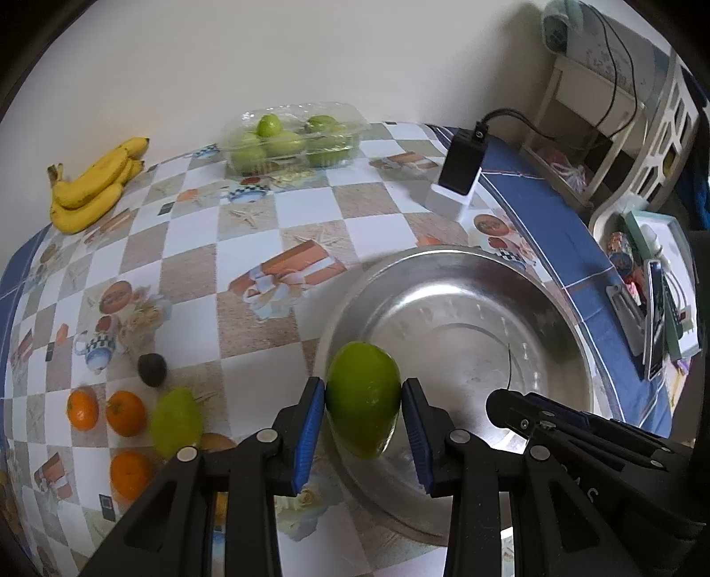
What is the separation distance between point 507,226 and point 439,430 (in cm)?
30.9

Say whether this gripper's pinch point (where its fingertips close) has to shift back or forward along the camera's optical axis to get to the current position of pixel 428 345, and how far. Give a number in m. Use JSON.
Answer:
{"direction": "forward", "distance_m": 0.080}

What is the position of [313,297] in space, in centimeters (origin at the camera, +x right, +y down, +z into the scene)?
(-3.8, -1.3, 22.2)

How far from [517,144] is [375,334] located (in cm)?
61.5

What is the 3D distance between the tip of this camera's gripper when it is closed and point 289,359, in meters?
0.083

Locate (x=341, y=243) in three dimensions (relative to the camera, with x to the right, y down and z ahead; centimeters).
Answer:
(-1.7, -6.5, 25.2)

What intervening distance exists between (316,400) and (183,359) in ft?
0.499

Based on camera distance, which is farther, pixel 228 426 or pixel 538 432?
pixel 228 426

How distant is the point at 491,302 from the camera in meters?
0.233

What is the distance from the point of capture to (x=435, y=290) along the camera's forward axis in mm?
230

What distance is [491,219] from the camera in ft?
0.981

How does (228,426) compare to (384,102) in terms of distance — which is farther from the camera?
(384,102)

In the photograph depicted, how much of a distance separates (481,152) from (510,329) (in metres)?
0.174

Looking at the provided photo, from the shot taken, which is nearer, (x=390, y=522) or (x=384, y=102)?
(x=390, y=522)

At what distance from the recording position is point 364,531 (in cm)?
14.0

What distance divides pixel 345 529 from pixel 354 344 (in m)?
0.131

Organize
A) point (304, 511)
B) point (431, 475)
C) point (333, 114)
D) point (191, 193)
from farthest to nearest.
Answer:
1. point (333, 114)
2. point (191, 193)
3. point (304, 511)
4. point (431, 475)

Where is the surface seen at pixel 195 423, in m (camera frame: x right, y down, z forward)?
(-0.109, 0.073, 0.146)

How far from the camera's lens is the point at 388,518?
4.76 inches

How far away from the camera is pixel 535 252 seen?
0.931ft

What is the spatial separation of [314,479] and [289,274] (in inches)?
6.51

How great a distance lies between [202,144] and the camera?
33.8 centimetres

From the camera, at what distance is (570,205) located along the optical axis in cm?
36.8

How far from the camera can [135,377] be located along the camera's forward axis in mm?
170

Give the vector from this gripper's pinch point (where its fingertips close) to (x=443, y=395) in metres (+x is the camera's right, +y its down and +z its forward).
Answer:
(0.063, 0.027, 0.061)

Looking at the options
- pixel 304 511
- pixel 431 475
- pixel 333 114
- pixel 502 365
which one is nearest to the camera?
pixel 431 475

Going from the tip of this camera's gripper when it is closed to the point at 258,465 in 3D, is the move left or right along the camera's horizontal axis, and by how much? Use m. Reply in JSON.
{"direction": "left", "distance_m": 0.027}
